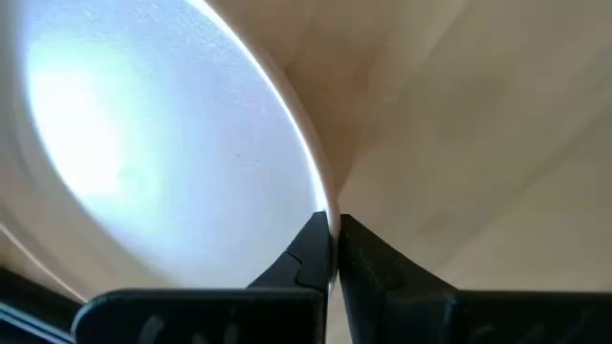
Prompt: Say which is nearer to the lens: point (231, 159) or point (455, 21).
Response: point (455, 21)

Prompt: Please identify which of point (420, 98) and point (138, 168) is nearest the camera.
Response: point (420, 98)

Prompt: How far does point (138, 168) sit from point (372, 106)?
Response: 11.4 cm

